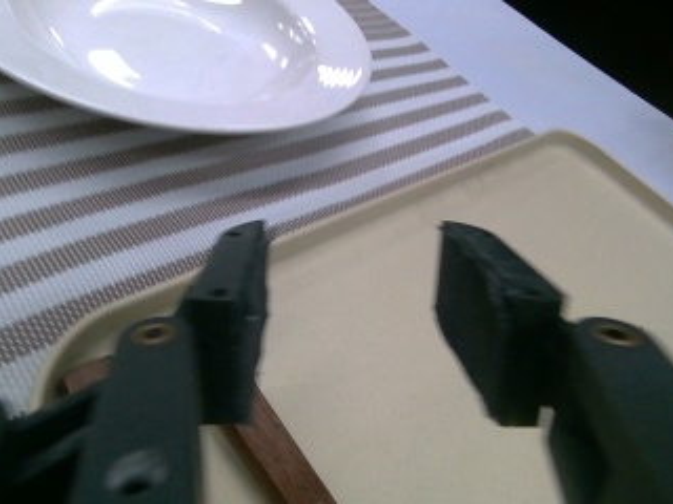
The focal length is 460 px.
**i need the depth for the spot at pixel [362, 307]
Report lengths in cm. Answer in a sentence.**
The distance between the lens and the spot at pixel [362, 307] is 19 centimetres.

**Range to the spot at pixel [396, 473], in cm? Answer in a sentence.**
The spot at pixel [396, 473] appears at a camera distance of 15 centimetres.

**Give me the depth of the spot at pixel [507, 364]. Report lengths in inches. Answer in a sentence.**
Relative to the camera, the spot at pixel [507, 364] sits at a depth of 3 inches.

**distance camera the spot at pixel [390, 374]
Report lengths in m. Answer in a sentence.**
Along the camera's viewing axis, the spot at pixel [390, 374] is 0.17 metres out.

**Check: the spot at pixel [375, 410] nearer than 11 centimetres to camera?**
nope

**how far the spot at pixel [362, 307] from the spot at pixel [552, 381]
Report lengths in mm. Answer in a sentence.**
Measured point to point, the spot at pixel [362, 307] and the spot at pixel [552, 381] are 111 millimetres apart.

